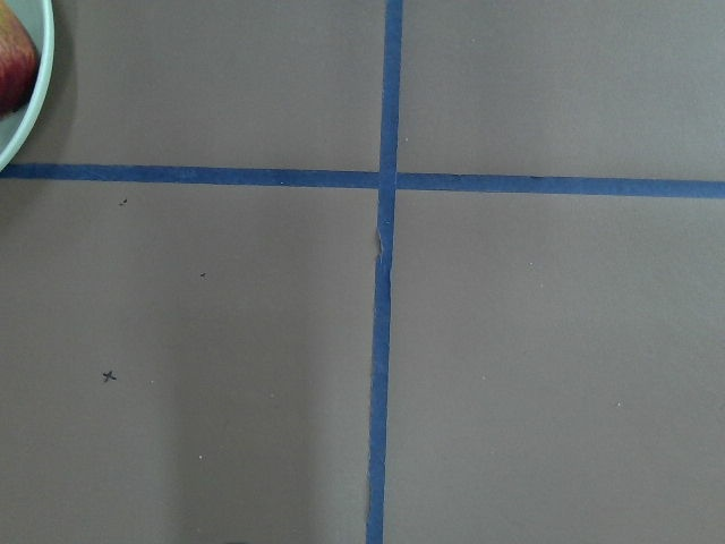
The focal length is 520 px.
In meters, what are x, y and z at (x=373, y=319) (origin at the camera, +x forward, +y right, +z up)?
(0.324, 0.007, -0.030)

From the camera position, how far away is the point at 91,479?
32.9 centimetres

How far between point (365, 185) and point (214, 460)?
196 mm

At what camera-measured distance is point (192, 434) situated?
327 millimetres

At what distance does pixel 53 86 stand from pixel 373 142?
0.202 metres

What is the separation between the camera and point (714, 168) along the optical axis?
320 mm

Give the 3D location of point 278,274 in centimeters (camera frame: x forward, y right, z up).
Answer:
(32.5, -5.3, -0.3)

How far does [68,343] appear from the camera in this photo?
12.88 inches

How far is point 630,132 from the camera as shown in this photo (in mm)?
320

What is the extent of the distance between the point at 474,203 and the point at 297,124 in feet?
0.392

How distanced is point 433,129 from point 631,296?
0.160 meters

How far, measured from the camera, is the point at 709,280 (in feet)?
1.054

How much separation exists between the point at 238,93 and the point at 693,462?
1.193ft

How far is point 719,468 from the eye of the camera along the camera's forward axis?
323mm

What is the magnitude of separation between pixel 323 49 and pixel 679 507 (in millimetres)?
360

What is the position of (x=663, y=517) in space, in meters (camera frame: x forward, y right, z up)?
(0.324, 0.187, -0.154)

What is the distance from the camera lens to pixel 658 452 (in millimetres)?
323

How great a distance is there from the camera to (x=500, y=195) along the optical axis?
322 millimetres
